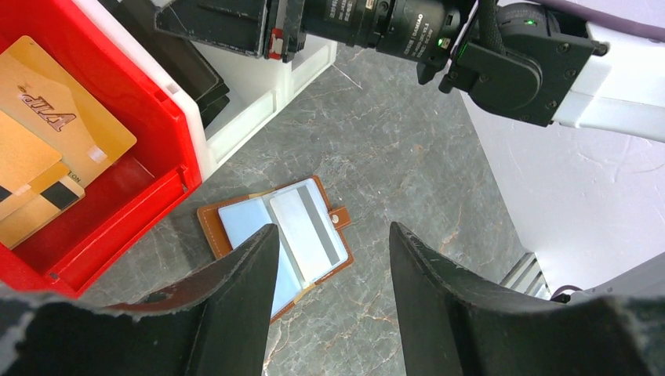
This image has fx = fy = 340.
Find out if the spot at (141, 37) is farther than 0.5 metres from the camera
no
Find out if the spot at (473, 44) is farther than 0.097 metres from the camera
yes
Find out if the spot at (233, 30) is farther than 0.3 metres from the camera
no
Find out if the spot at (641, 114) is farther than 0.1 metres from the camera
yes
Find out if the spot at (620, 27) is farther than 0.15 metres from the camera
yes
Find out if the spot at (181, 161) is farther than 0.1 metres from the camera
yes
